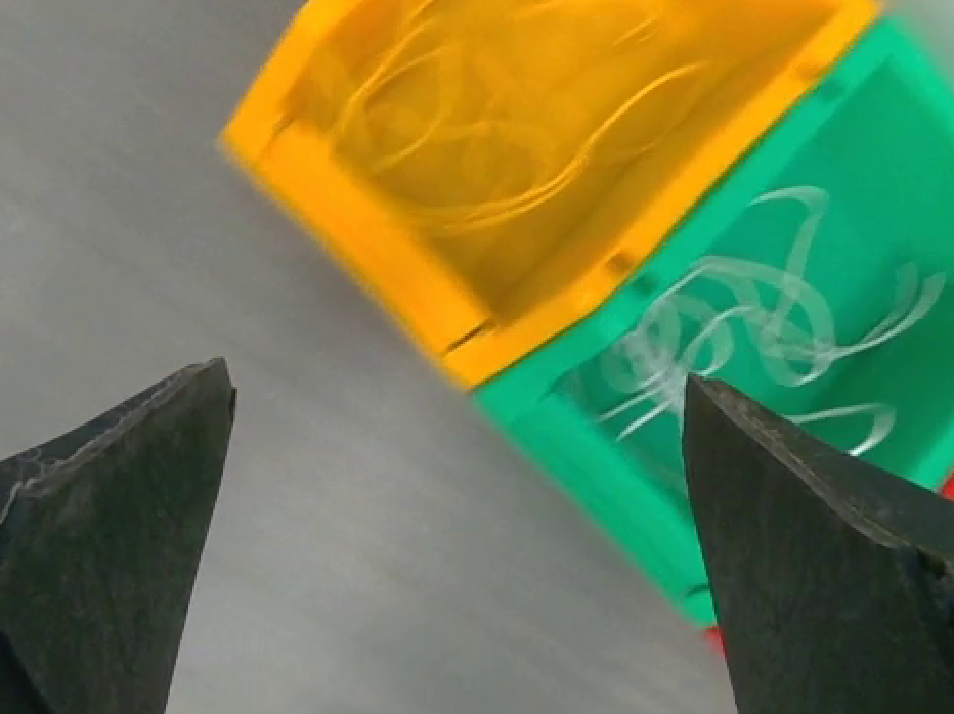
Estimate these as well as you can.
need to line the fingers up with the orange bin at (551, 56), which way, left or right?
My answer: right.
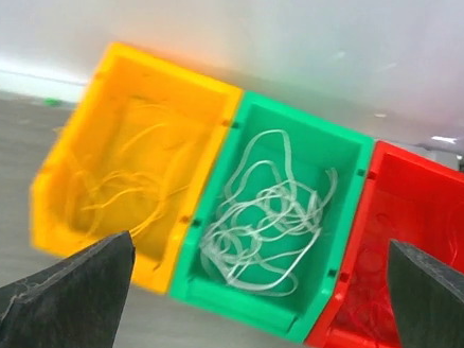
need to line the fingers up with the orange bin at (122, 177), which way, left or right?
My answer: left.
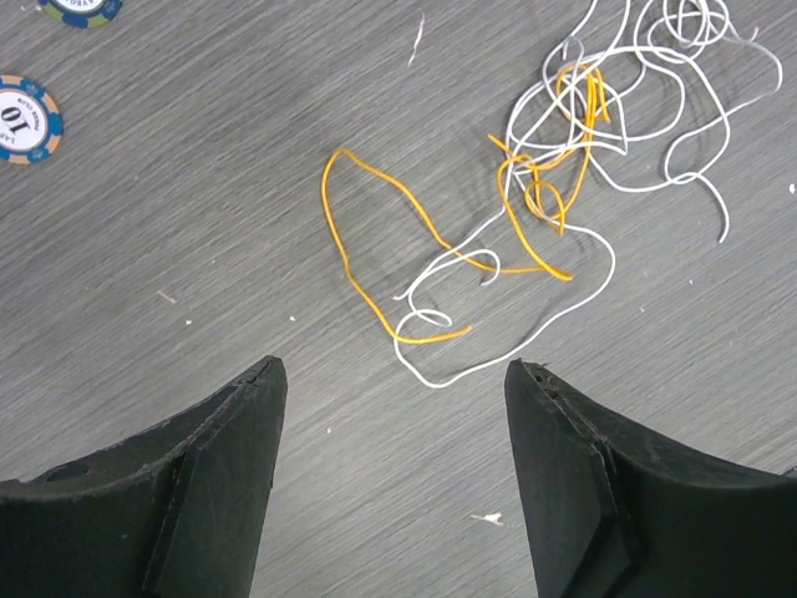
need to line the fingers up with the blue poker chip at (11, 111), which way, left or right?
My answer: left.
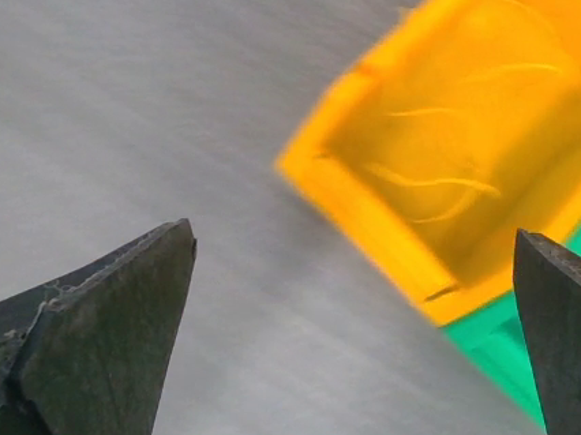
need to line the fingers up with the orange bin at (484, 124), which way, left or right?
My answer: right.
